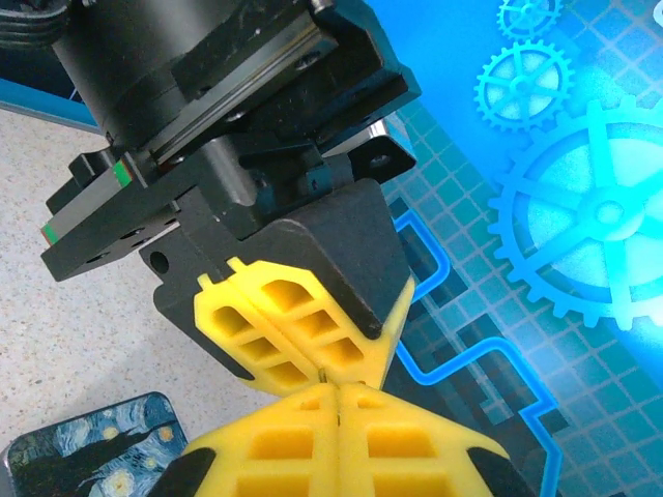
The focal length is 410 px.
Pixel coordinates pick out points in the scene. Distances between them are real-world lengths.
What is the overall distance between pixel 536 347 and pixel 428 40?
0.479 meters

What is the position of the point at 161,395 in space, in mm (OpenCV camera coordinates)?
(-159, 132, 373)

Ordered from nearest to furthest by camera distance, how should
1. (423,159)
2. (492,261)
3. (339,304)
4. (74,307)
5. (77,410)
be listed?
1. (339,304)
2. (77,410)
3. (74,307)
4. (492,261)
5. (423,159)

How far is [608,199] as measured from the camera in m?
0.509

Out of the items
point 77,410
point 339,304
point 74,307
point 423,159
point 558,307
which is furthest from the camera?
point 423,159

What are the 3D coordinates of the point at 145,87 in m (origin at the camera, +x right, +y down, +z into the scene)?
(-0.040, -0.035, 0.086)

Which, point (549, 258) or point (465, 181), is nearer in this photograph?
point (549, 258)

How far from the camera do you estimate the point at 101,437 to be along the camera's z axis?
0.315 metres

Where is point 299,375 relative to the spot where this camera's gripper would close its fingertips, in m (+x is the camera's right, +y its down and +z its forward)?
(-0.011, 0.001, 0.023)

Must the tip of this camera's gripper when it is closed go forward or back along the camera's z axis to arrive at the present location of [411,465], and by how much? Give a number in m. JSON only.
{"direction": "back", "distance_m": 0.034}

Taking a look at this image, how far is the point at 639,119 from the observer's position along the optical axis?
49.3cm

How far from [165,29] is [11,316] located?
43.1 cm

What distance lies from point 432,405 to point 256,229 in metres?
0.600

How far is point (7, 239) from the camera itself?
1.437 ft

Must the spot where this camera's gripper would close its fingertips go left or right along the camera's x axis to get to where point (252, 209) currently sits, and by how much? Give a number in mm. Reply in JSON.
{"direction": "left", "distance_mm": 18}

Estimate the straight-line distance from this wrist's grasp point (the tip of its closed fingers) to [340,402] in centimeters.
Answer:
1.4

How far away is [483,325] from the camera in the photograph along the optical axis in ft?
1.901

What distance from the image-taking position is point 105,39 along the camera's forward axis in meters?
0.086

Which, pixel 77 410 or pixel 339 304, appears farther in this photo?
pixel 77 410

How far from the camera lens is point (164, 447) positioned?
1.132 ft

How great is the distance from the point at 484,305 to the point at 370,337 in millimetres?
527

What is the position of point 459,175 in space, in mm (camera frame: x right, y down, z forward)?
(187, -114, 599)

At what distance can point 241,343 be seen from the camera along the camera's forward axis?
0.355ft

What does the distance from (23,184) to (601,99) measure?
73.5 cm

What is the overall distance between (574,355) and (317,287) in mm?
554

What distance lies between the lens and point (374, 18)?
3.65 inches
